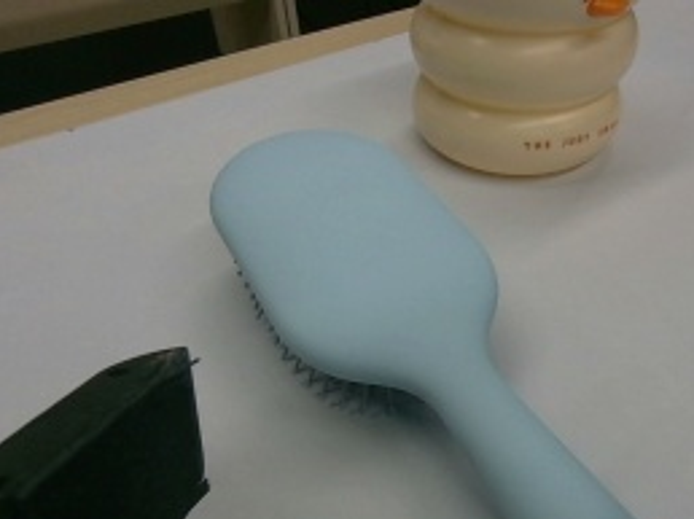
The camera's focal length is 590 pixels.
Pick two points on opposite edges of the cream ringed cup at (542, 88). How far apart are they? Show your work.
Physical size ≈ 9.3 cm
Endpoints: (415, 88), (620, 88)
Size in pixels = 620 − 415 = 205 px
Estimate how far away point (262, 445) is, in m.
0.175
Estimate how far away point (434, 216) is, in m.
0.196
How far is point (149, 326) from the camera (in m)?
0.210
